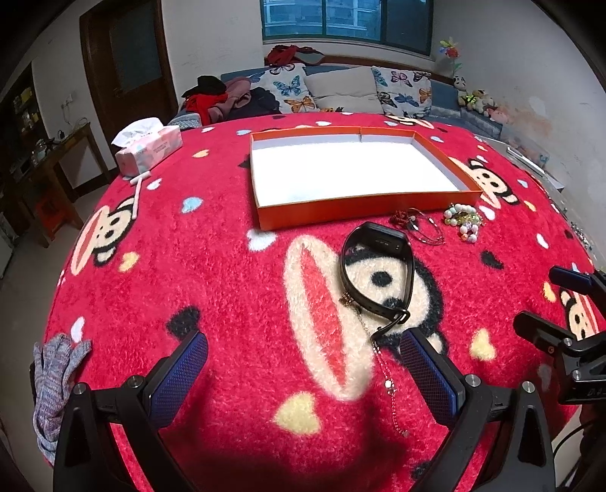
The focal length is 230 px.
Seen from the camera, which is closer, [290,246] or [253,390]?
[253,390]

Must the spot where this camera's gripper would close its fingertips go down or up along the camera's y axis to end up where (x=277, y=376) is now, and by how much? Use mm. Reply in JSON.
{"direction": "down", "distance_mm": 43}

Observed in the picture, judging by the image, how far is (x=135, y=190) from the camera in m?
0.302

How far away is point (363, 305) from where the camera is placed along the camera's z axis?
171mm

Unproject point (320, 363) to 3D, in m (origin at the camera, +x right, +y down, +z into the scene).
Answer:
(0.012, 0.070, 0.151)

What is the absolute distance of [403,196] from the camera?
22.4cm

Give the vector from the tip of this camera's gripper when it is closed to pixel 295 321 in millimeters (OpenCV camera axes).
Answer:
(-6, 9, 40)

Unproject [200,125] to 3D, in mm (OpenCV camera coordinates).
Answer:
(-593, -793, 1073)

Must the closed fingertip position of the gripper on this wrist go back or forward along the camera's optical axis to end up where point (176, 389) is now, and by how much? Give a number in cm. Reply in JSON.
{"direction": "back", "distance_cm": 5.6}

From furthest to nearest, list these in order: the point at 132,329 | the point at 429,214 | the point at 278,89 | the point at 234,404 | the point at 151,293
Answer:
the point at 278,89
the point at 429,214
the point at 151,293
the point at 132,329
the point at 234,404

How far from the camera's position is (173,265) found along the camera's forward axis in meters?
0.205

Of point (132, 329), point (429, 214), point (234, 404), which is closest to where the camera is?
point (234, 404)

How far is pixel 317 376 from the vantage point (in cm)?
14.5

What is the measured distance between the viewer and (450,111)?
161.7cm

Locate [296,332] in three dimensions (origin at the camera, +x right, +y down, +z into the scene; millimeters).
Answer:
(-5, 51, 165)

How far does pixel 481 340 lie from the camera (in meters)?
0.149

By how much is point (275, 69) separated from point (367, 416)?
1959 millimetres

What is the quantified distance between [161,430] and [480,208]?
17.51 inches

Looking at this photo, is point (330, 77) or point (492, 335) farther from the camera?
point (330, 77)

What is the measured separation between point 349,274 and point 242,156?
10.50 inches

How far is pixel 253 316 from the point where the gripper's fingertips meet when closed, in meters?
0.057

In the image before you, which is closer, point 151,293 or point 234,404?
point 234,404

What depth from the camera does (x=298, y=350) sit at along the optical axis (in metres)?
0.157

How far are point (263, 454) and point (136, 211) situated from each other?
331 mm

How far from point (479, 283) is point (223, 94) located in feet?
5.381

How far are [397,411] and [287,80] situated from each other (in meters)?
1.901

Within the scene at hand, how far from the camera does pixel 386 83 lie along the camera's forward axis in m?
1.385
